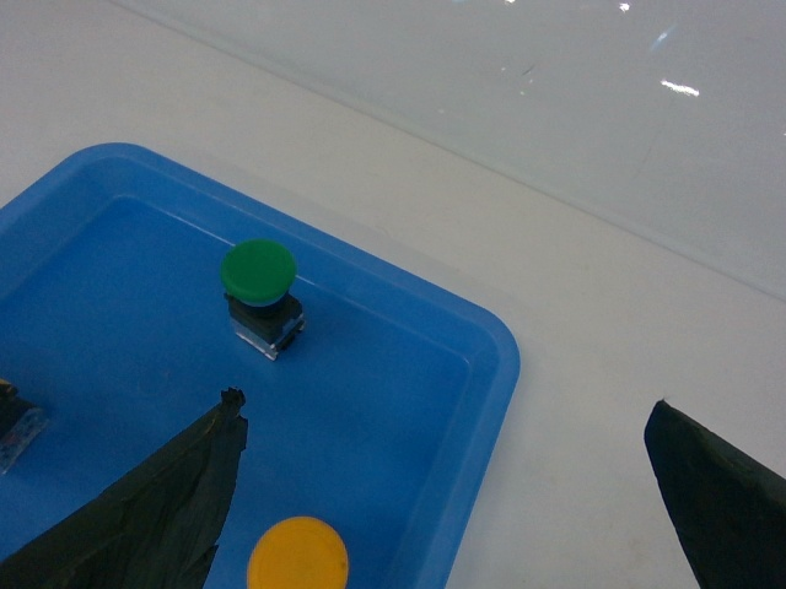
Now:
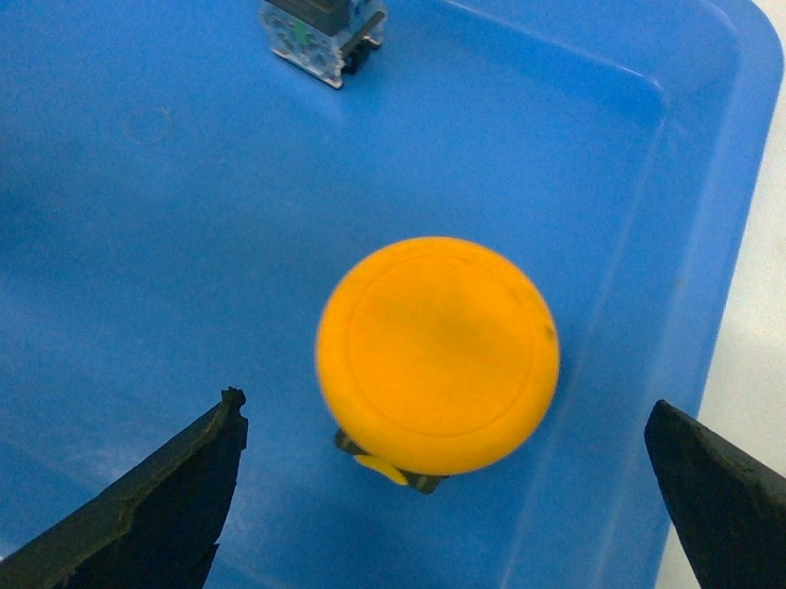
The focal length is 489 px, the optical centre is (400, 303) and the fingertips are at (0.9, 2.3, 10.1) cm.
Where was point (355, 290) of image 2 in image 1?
[265, 545]
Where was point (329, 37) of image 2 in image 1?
[269, 344]
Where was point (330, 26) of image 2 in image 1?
[270, 339]
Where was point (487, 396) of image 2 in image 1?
out of view
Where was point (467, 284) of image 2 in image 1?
[310, 544]
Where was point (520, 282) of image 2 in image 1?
[333, 540]
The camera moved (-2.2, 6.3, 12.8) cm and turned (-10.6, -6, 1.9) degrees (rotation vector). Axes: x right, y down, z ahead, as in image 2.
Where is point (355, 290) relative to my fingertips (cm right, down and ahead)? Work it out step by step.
Match in image 1: (265, 545)
Lens distortion: small
With the camera's turn undone = (265, 545) rotated by (10.6, 6, -1.9) degrees = (332, 440)
Shift in y = 440 - 290 = 150 px
Pixels from centre = 440 - 303 = 137 px
Depth = (focal length * move down - pixels from centre * move ahead) / shift = (489 * 6.3 - 137 * 12.8) / 150 = (3080.7 - 1753.6) / 150 = 1327.1 / 150 = 8.8 cm
Right of the camera = (x - centre x) * depth / focal length = (355 - 400) * 8.8 / 489 = -0.8 cm
Down from the camera = (y - centre y) * depth / focal length = (290 - 303) * 8.8 / 489 = -0.2 cm
Offset = (right, down, depth) - fingertips = (-0.8, -0.2, 8.8) - (0.9, 2.3, 10.1) = (-1.7, -2.5, -1.3) cm
Is that point where the fingertips would close? no
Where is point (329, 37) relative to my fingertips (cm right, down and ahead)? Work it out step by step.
Match in image 1: (269, 344)
Lens distortion: small
With the camera's turn undone = (269, 344) rotated by (10.6, 6, -1.9) degrees = (323, 257)
Shift in y = 257 - 37 = 220 px
Pixels from centre = 257 - 303 = -46 px
Depth = (focal length * move down - pixels from centre * move ahead) / shift = (489 * 6.3 - (-46) * 12.8) / 220 = (3080.7 - (-588.8)) / 220 = 3669.5 / 220 = 16.7 cm
Right of the camera = (x - centre x) * depth / focal length = (329 - 400) * 16.7 / 489 = -2.4 cm
Down from the camera = (y - centre y) * depth / focal length = (37 - 303) * 16.7 / 489 = -9.1 cm
Offset = (right, down, depth) - fingertips = (-2.4, -9.1, 16.7) - (0.9, 2.3, 10.1) = (-3.3, -11.4, 6.6) cm
Is that point where the fingertips would close? no
